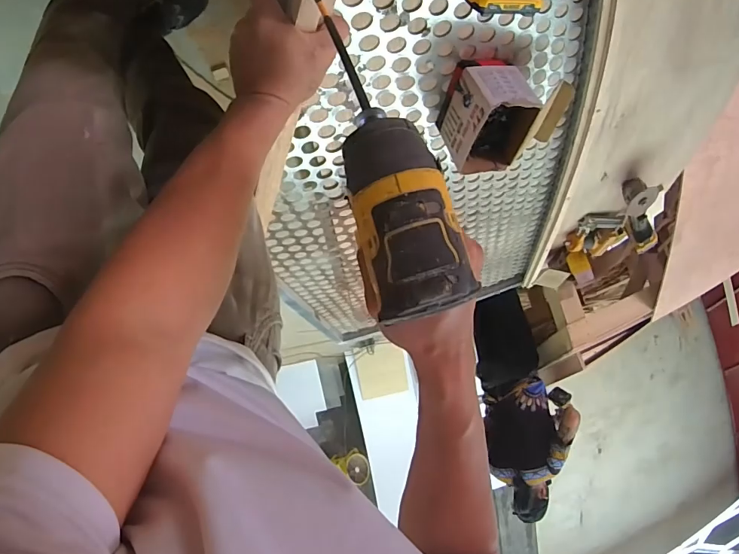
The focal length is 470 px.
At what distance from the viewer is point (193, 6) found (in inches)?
32.47

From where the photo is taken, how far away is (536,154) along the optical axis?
0.798 meters

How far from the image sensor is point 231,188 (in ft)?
1.047

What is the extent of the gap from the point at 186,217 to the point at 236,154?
0.073m

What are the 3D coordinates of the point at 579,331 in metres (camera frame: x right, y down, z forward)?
(0.965, 0.257, 1.926)

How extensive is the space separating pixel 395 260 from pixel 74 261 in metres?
0.267

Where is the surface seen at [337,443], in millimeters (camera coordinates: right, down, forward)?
(-236, 1714, 4591)

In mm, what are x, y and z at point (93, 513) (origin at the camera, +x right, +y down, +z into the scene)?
(-100, 100, 145)

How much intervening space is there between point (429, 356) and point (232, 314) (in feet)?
0.783

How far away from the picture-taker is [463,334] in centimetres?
33.0

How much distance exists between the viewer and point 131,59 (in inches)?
26.99

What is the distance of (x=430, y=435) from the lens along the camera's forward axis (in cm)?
35.2

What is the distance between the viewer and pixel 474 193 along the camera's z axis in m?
0.860

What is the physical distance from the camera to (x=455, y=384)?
336mm

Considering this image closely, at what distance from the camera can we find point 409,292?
23.7cm
